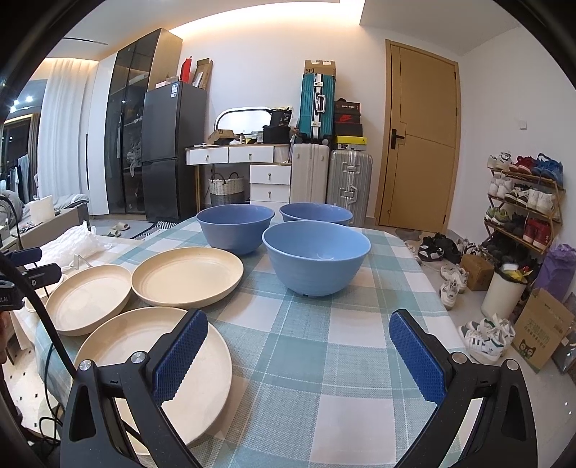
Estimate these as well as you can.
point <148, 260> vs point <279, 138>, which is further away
point <279, 138>
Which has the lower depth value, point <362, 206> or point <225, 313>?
Point <225, 313> is the nearer one.
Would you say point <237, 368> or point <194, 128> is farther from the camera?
Point <194, 128> is deeper.
